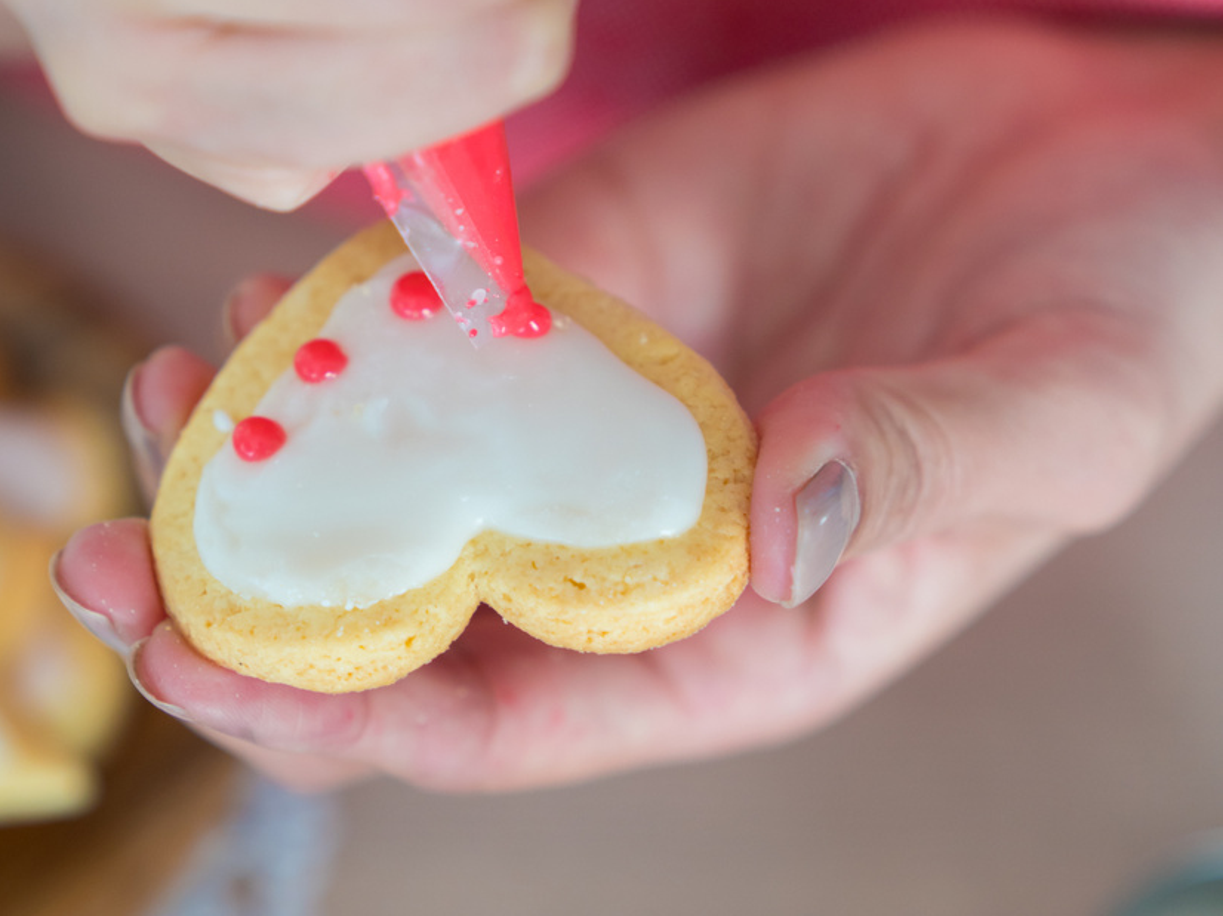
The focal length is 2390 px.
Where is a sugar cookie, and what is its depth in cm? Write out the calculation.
Pixel: (449, 481)
Opposite edges: (157, 505), (751, 458)
Size in pixels = √((751 − 157)² + (505 − 458)²) = 596 px
True size ≈ 6.1 cm
Depth = focal length × true size ÷ size in pixels = 2390 × 6.1 ÷ 596 = 24.5 cm
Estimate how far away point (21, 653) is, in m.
0.348
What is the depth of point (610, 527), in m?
0.241
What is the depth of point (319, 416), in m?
0.250
